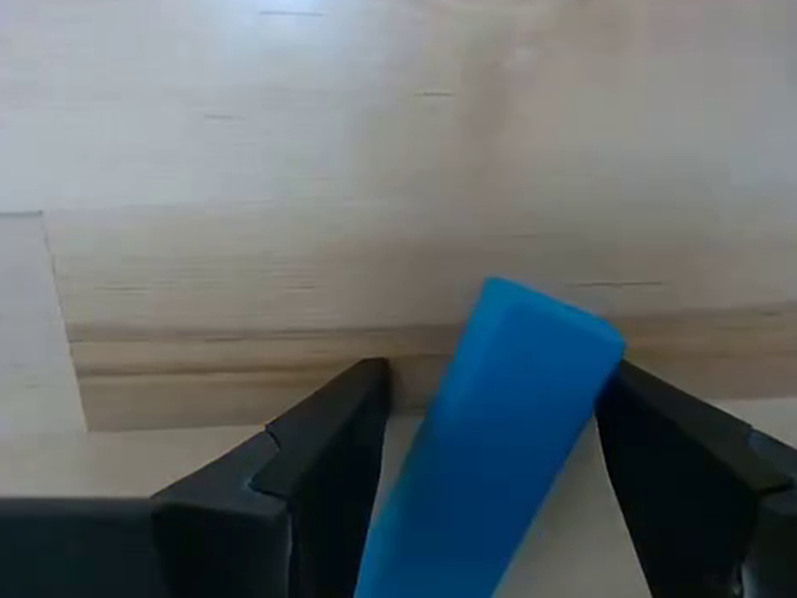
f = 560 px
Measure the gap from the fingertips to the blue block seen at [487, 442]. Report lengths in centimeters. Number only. 1.8
